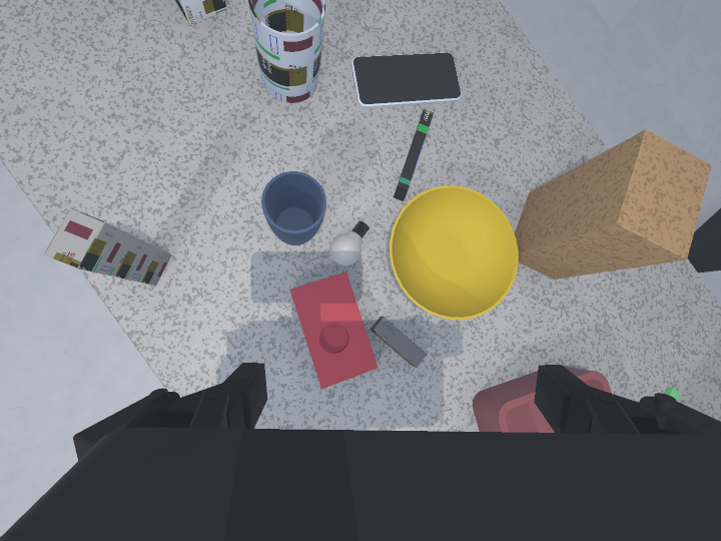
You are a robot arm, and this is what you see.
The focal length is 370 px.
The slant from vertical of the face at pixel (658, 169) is 90 degrees.
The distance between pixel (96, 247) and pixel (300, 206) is 225 millimetres.
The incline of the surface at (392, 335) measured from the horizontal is 0 degrees.
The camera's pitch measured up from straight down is 12 degrees.
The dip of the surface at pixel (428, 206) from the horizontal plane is 51 degrees.
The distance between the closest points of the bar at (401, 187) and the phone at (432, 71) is 10 millimetres.
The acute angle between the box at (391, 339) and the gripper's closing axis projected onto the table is 40 degrees.
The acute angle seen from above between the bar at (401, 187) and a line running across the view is 71 degrees.
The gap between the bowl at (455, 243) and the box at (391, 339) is 38 millimetres.
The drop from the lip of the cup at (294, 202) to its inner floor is 94 millimetres.
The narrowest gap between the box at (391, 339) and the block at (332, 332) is 9 millimetres.
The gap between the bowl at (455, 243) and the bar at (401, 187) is 26 millimetres.
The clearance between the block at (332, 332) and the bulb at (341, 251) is 8 millimetres.
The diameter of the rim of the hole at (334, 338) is 34 millimetres.
